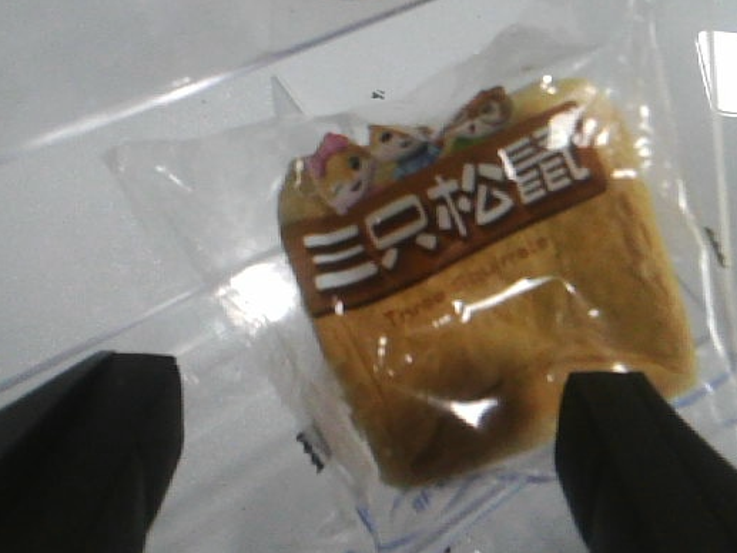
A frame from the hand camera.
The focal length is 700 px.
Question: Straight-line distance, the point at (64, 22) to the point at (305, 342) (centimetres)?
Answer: About 31.0 cm.

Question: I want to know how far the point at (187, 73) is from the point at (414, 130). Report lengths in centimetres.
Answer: Close to 26.7 cm.

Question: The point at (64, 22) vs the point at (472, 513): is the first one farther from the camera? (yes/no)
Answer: yes

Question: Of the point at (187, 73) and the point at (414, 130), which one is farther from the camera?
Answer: The more distant is the point at (187, 73).

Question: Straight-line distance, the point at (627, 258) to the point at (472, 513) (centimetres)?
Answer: About 17.2 cm apart.

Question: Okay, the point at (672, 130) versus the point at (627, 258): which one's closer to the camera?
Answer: The point at (627, 258) is closer.

